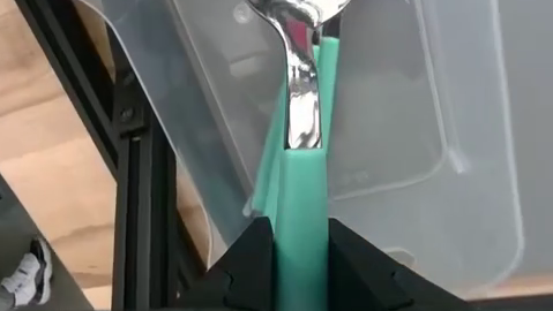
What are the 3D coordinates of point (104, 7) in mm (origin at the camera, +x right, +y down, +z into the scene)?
(-73, -63, 157)

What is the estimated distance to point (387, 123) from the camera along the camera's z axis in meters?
0.219

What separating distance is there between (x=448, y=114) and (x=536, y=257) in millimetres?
123

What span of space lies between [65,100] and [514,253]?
31.5cm

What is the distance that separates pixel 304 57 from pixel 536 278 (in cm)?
25.9

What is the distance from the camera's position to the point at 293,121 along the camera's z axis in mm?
93

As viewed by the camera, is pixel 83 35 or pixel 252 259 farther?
pixel 83 35

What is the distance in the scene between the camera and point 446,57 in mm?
199

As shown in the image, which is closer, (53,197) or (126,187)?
(126,187)

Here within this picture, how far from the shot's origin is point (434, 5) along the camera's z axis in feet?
0.618

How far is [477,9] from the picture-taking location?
0.612 ft

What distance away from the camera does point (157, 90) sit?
0.583ft

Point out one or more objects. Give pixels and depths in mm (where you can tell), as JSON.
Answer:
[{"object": "teal-handled shiny-bowled spoon", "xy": [296, 84], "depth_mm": 94}, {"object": "clear plastic bin", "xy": [432, 130]}]

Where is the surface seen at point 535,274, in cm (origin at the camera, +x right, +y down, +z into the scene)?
(17.5, 8.1, 25.6)

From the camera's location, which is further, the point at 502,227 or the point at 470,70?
the point at 502,227

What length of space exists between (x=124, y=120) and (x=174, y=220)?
52 mm

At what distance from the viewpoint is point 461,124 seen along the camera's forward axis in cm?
21.4

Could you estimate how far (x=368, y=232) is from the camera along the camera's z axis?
0.845 feet
